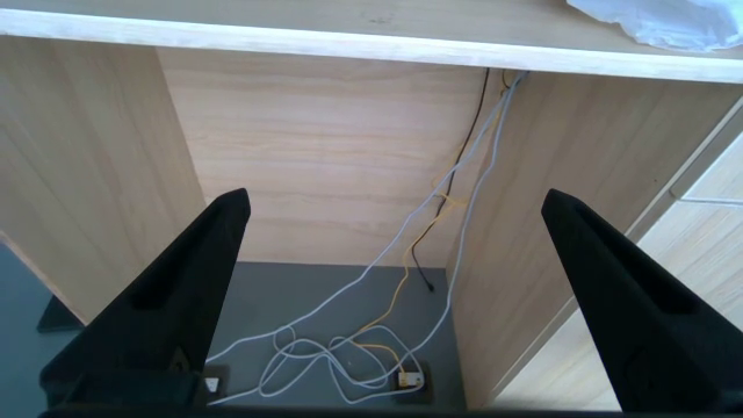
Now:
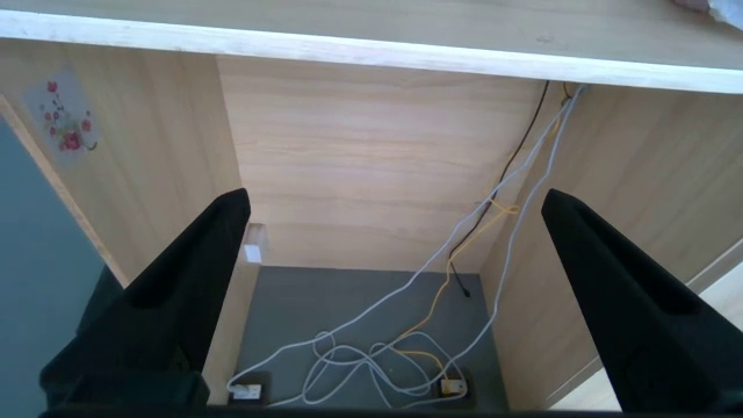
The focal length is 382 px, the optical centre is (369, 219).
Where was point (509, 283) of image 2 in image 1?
[465, 276]
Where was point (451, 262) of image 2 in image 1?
[413, 257]
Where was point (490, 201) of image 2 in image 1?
[440, 194]
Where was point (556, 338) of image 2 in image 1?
[501, 328]
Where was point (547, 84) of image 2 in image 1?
[488, 74]
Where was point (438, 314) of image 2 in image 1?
[400, 307]
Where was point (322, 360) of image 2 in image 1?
[280, 353]
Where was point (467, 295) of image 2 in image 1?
[431, 289]
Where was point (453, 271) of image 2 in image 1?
[416, 265]
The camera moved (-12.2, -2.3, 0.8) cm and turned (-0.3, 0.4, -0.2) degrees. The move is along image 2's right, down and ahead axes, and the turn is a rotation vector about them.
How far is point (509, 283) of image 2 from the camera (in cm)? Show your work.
In image 1: (465, 276)
Lens distortion: small
Corrected for the turn = (465, 276) rotated by (0.3, -0.4, 0.2) degrees = (462, 274)
Shift in x = 462 - 509 = -47 px
Pixels from centre = 462 - 369 = 93 px
Depth = (focal length × move right - pixels from centre × move ahead) / shift = (382 × (-12.2) - 93 × 0.8) / (-47) = (-4660.4 - 74.4) / (-47) = -4734.8 / (-47) = 100.7 cm
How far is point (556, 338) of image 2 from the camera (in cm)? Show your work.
In image 1: (501, 328)
Lens distortion: small
Corrected for the turn = (501, 328) rotated by (0.3, -0.4, 0.2) degrees = (497, 326)
Shift in x = 497 - 556 = -59 px
Pixels from centre = 497 - 369 = 128 px
Depth = (focal length × move right - pixels from centre × move ahead) / shift = (382 × (-12.2) - 128 × 0.8) / (-59) = (-4660.4 - 102.4) / (-59) = -4762.8 / (-59) = 80.7 cm
